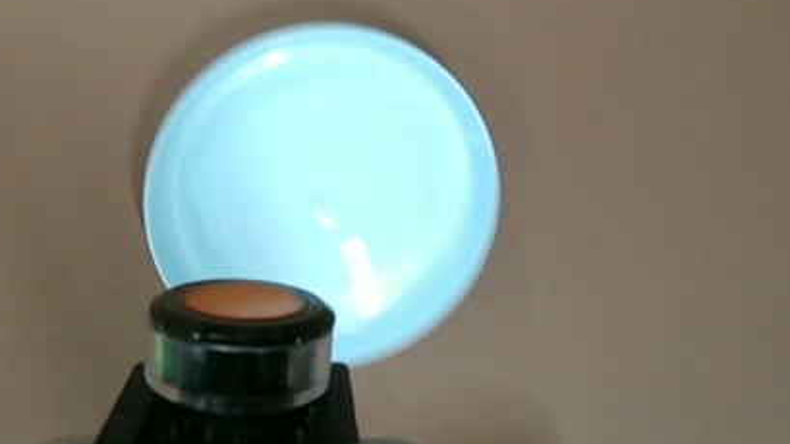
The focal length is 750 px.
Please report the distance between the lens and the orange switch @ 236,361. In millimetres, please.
~133 millimetres.
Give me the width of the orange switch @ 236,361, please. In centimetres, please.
~3.4 centimetres.
